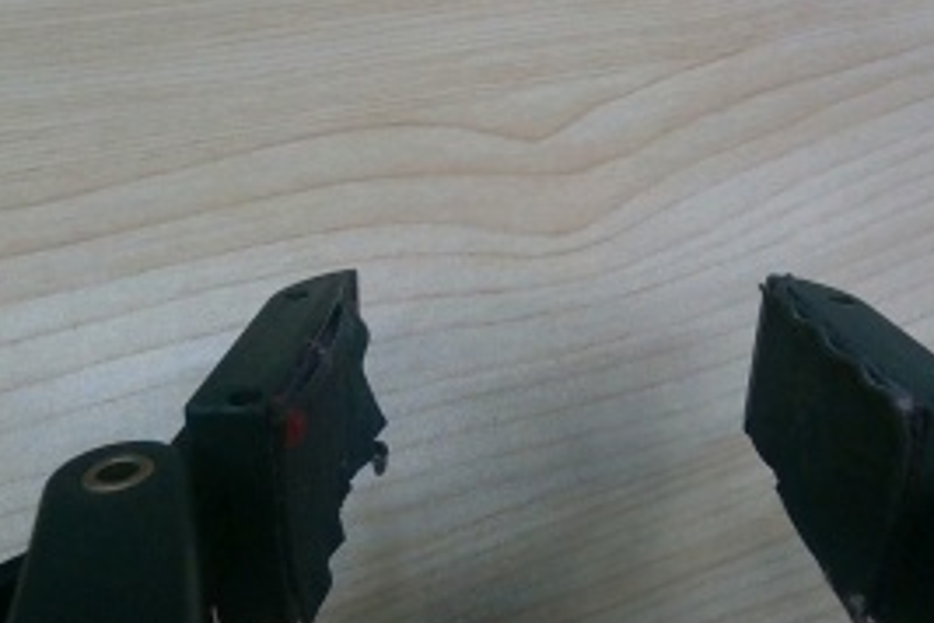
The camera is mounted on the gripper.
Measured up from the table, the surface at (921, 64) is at 0.00 metres.
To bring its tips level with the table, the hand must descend 0.02 metres.
